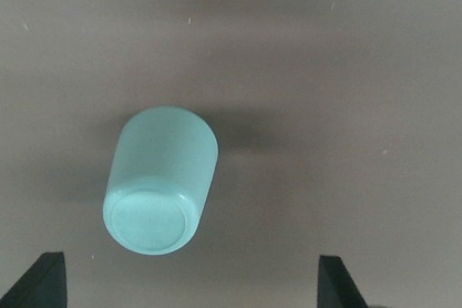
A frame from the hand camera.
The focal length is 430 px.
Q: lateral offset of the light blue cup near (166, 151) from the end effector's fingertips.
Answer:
left: 2.4 centimetres
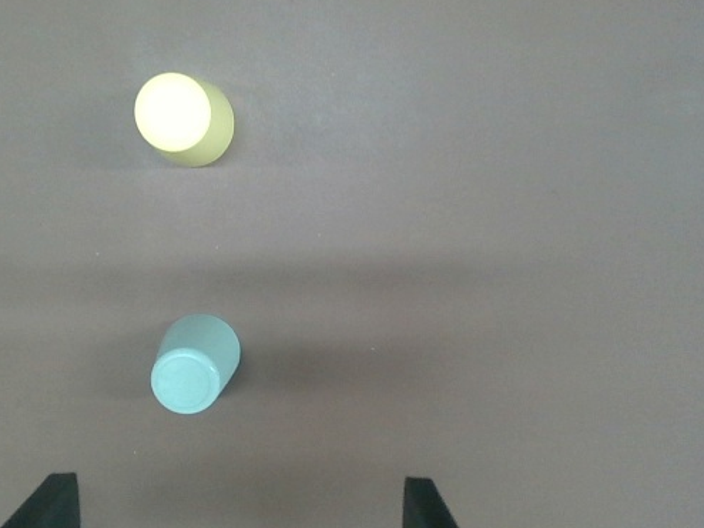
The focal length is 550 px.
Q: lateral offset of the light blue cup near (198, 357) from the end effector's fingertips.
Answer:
left: 5.3 centimetres
